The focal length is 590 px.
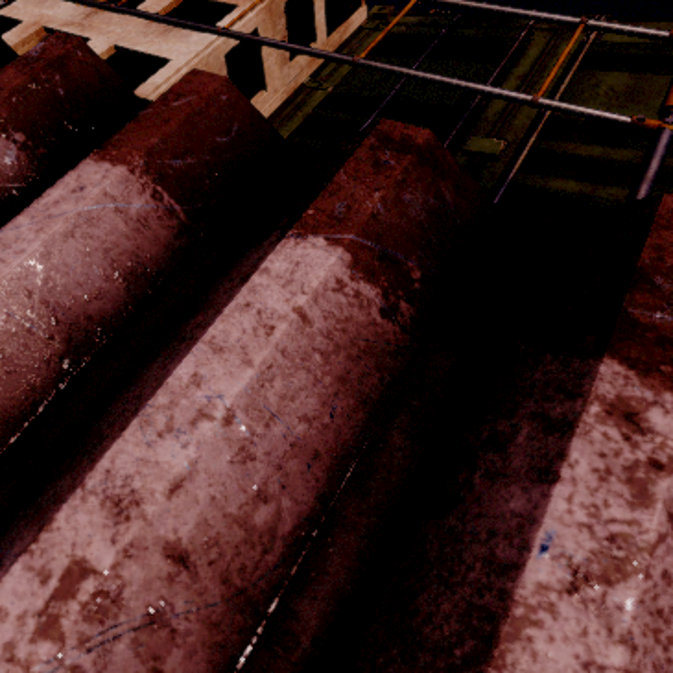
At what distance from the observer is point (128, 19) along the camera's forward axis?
66.5ft

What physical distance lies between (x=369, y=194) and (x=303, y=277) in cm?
22

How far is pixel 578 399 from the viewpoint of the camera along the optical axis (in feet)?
2.73

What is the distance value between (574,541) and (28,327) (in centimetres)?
87

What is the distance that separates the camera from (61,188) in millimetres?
1090

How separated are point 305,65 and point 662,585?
27.1 m

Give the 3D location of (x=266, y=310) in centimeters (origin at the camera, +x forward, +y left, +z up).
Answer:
(91, 11, 4)

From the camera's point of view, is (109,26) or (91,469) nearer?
(91,469)

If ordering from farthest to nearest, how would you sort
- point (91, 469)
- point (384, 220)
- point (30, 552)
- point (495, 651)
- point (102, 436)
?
point (384, 220) → point (102, 436) → point (91, 469) → point (30, 552) → point (495, 651)

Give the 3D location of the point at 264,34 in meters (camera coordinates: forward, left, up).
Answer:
(21.24, 2.77, 11.71)

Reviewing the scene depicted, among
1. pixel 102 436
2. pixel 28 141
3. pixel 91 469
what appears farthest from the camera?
pixel 28 141

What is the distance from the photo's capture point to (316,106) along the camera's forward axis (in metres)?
3.25

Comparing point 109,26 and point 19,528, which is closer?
point 19,528

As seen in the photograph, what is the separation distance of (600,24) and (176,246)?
175 centimetres

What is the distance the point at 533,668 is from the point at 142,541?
1.45ft

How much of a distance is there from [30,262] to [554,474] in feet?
2.91

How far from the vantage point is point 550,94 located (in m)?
2.93

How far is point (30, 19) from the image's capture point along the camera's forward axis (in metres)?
20.8

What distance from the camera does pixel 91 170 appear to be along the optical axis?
3.66 feet

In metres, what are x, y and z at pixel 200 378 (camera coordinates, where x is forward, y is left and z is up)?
(0.85, 0.20, -0.06)

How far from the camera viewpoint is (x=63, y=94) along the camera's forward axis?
138 centimetres

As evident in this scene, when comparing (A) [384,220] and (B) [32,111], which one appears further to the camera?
(B) [32,111]

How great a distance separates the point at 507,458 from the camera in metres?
0.84
